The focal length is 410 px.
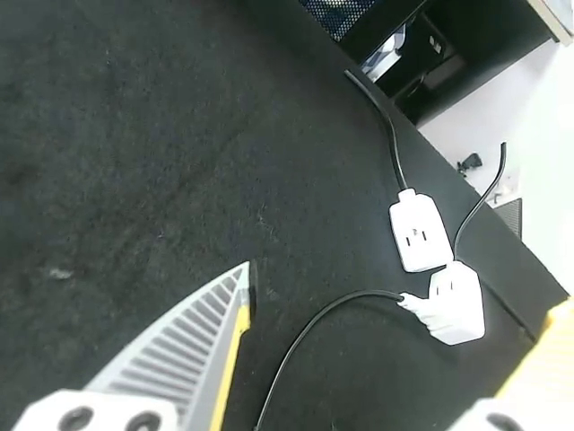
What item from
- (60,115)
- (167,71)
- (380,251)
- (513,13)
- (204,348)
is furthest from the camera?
(513,13)

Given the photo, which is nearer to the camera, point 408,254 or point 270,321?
point 270,321

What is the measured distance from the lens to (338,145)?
0.295 m

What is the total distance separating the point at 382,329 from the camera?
0.251 m

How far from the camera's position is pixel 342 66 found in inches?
13.33

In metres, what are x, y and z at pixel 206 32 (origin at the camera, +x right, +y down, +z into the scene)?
(-0.046, -0.114, 0.264)

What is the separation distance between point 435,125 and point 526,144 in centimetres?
39.3

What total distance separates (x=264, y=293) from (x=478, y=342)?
0.186m

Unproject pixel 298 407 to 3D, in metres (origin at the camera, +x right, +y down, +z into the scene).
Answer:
(0.010, 0.095, 0.197)

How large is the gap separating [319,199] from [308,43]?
0.141m

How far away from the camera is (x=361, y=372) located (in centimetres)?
22.8

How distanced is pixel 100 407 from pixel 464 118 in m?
1.541

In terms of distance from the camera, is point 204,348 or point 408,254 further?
point 408,254

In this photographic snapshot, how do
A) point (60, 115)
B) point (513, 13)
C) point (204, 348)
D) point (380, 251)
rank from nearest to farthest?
point (204, 348)
point (60, 115)
point (380, 251)
point (513, 13)

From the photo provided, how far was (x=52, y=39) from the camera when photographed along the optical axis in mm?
200

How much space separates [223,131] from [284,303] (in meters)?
0.104

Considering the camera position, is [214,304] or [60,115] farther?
[60,115]

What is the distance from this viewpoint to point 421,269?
0.279m

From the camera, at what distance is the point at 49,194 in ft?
0.563

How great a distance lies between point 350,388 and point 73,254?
0.154 meters

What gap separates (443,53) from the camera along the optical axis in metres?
1.328

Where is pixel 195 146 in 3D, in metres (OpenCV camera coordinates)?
(-0.045, -0.035, 0.223)

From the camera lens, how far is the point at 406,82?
1.469 m
